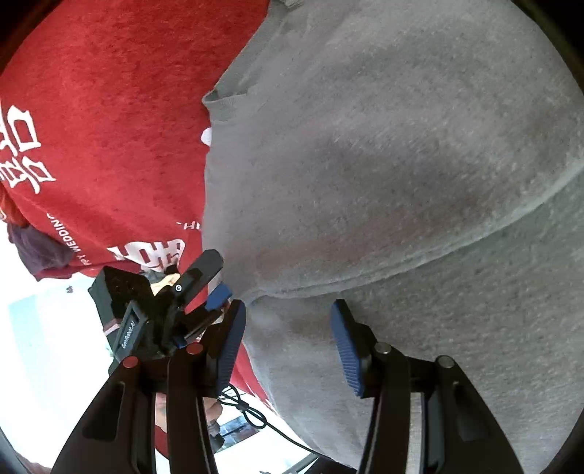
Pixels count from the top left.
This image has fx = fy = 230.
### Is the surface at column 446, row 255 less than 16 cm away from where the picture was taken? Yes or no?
yes

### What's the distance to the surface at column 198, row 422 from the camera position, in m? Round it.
Depth: 0.04 m.

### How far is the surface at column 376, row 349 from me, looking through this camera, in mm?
Around 74 mm.

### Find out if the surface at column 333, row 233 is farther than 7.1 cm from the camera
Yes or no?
yes

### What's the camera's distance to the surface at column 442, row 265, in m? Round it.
I'd estimate 0.08 m.

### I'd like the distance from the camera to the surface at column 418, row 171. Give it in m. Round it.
Around 0.08 m.

